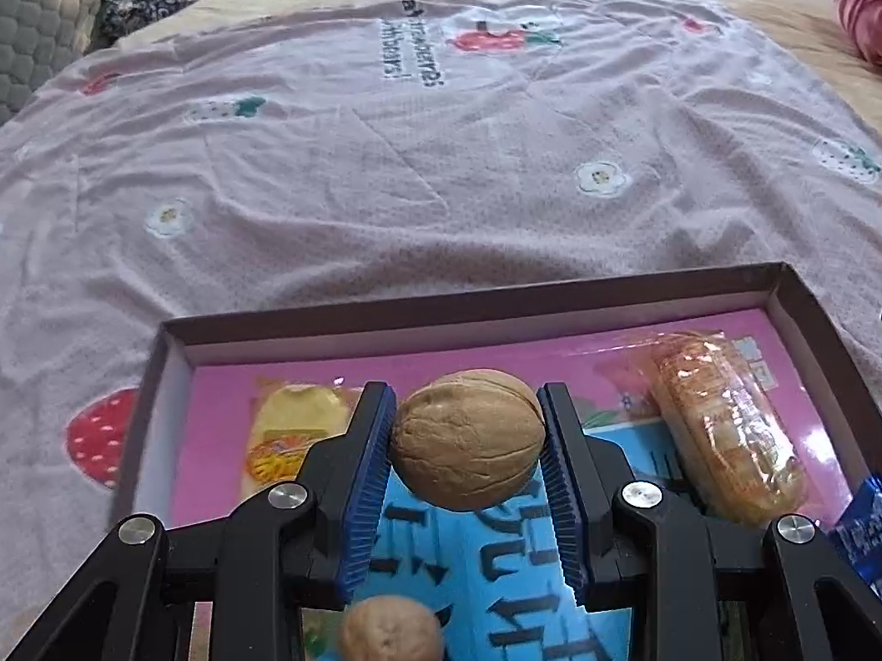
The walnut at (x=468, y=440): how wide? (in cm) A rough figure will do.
3
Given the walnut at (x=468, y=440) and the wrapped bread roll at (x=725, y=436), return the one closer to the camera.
walnut
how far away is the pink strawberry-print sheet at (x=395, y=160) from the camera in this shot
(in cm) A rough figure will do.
32
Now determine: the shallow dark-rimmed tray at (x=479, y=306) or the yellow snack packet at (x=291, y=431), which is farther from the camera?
shallow dark-rimmed tray
